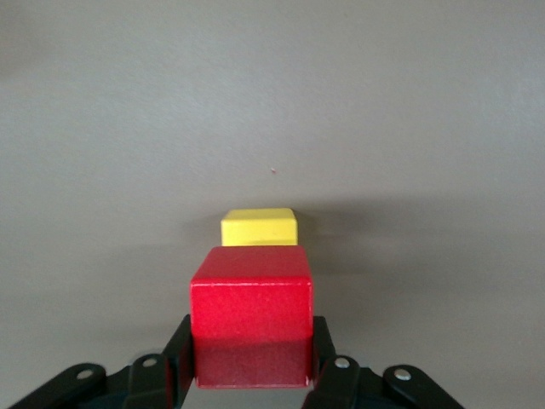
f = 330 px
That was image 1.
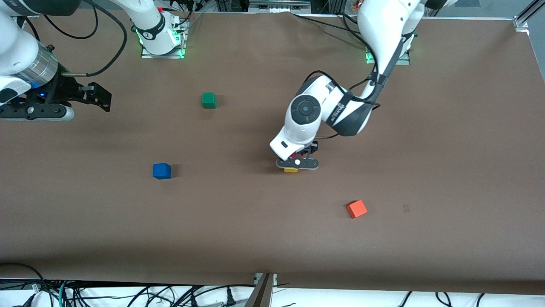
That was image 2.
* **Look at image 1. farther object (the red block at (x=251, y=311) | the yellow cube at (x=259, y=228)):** the yellow cube
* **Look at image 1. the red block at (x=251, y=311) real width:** 50 millimetres
